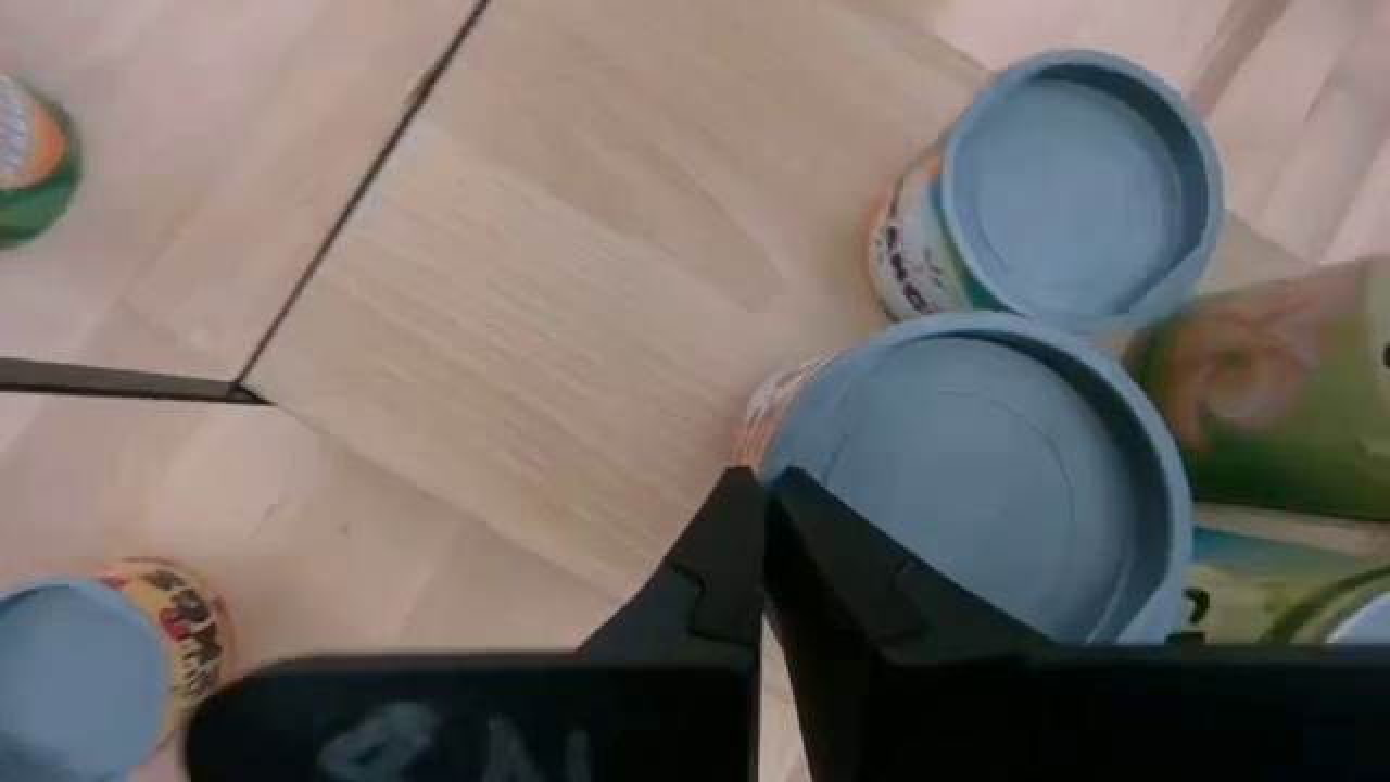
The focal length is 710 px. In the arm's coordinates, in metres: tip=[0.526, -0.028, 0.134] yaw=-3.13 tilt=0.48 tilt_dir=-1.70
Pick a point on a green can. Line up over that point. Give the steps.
Green can: at (40, 150)
Spot straight below the gripper: (704, 494)
Offset right in the picture ≈ -0.211 m
Offset up in the picture ≈ 0.106 m
Picture right, in the arm's axes = (cos(yaw), sin(yaw)) = (cos(-3.13), sin(-3.13)) = (-1.000, -0.012)
Picture up, in the arm's axes = (-sin(yaw), cos(yaw)) = (0.012, -1.000)
Move = offset right × picture right + offset up × picture up = -0.211 × (-1.000, -0.012) + 0.106 × (0.012, -1.000) = (0.212, -0.103) m
New position = tip + move = (0.526, -0.028) + (0.212, -0.103) = (0.738, -0.131) m
Distance to move = √(0.212² + (-0.103)²) = 0.236 m
Lined up before the move (within 0.02 m)? 0.236 ≥ 0.02, so no
